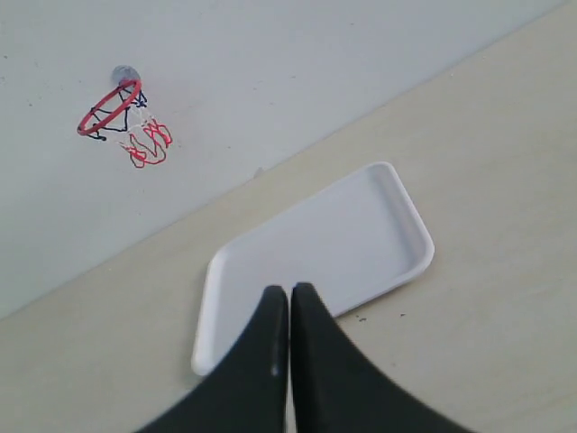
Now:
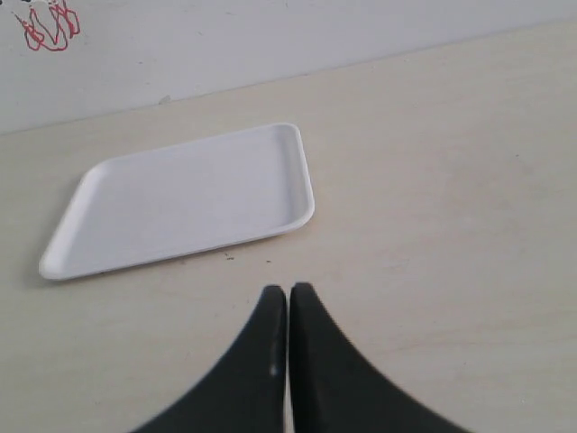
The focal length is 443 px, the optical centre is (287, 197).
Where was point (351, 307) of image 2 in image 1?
[508, 350]
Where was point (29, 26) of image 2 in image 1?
[132, 149]
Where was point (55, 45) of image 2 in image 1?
[156, 158]
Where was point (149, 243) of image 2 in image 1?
hidden
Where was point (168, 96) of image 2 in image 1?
[260, 169]
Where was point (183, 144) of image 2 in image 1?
[285, 212]
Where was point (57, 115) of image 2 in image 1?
[173, 214]
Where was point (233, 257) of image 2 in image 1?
[365, 318]
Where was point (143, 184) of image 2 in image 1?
[260, 261]
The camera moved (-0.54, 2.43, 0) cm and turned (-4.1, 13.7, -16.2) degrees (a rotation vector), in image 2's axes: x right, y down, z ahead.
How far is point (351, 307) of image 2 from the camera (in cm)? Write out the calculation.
Match in image 1: (508, 350)
Lens distortion: small
Corrected for the turn = (508, 350) rotated by (4.1, -13.7, 16.2) degrees = (345, 342)
Shift in y = 342 − 307 = 35 px
Pixels from centre = 342 − 197 = 145 px
Depth = (focal length × move down − pixels from centre × move ahead) ÷ shift = (443 × 2.43 − 145 × 0) ÷ 35 = (1076.49 − 0) ÷ 35 = 1076.49 ÷ 35 = 30.8 cm
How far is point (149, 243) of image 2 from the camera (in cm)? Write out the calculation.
Match in image 1: hidden, so can't triangulate
Depth by eye ≈ 42.0 cm
